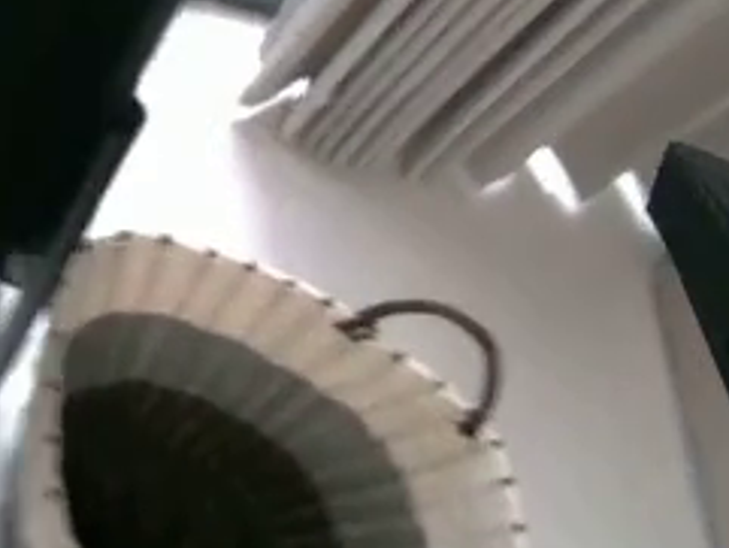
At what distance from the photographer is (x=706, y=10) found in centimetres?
124.4

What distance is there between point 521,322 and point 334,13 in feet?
1.98

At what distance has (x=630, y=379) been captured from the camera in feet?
5.42

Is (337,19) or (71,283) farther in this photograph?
(337,19)

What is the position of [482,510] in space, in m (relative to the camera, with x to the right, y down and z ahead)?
(0.102, 0.215, 0.948)

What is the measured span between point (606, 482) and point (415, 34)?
2.440 ft

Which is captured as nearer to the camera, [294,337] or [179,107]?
[294,337]

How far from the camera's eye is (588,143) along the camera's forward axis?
1.59 m

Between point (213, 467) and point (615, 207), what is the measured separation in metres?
0.92

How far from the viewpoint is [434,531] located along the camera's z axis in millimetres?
1012

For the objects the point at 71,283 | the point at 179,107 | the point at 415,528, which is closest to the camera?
the point at 71,283

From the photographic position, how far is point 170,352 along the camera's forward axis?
1025mm

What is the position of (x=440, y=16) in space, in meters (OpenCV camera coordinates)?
(0.088, -0.316, 1.210)

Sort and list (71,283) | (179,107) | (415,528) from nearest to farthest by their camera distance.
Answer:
(71,283)
(415,528)
(179,107)

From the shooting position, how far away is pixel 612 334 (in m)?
1.67

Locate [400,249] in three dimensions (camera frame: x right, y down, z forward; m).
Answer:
(0.048, -0.039, 1.525)

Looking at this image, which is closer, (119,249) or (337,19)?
(119,249)

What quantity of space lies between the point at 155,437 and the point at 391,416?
308 mm

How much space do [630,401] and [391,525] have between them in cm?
69.1

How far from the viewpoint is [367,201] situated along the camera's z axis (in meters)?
1.52

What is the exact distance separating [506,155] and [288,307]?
70.8 cm

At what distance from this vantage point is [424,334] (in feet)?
4.63

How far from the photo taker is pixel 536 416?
5.067 feet
